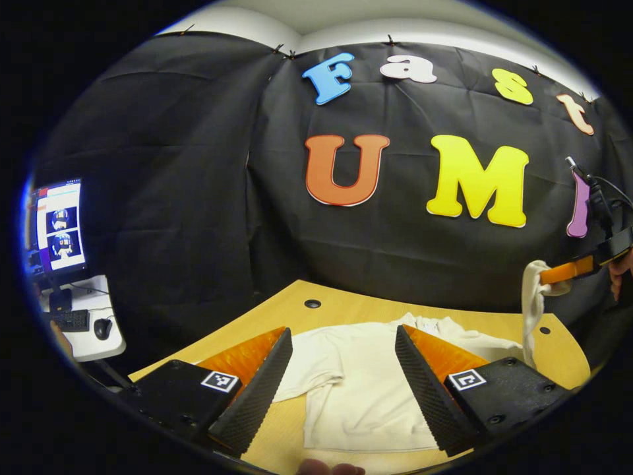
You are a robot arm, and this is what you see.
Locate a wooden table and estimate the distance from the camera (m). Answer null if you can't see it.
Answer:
(349,311), 0.576 m
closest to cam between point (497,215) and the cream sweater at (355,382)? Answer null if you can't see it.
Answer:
The cream sweater at (355,382).
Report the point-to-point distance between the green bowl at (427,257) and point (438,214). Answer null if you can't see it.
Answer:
null
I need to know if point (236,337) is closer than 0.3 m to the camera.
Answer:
No.
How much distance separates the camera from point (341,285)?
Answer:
0.733 m.
